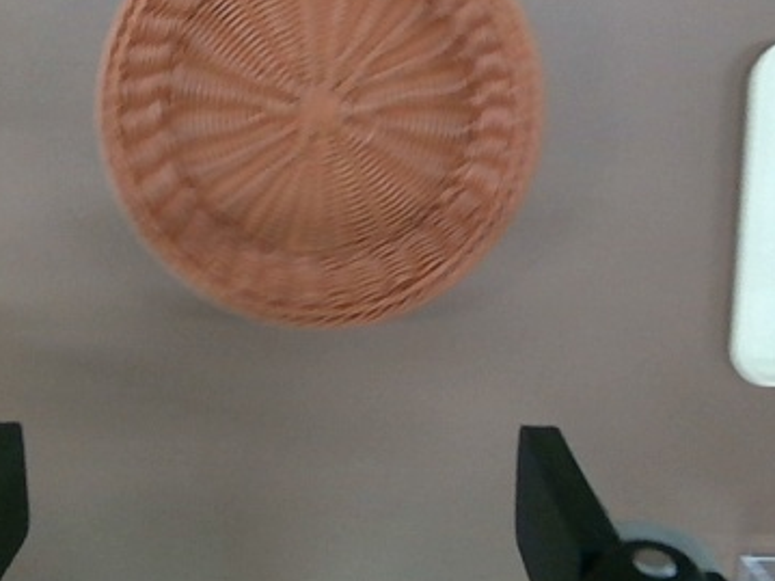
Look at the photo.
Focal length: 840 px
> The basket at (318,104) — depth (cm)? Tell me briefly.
Somewhere near 59.6 centimeters.
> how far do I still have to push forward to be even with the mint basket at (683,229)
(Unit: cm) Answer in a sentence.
I can't answer that: there isn't a mint basket in the photo.
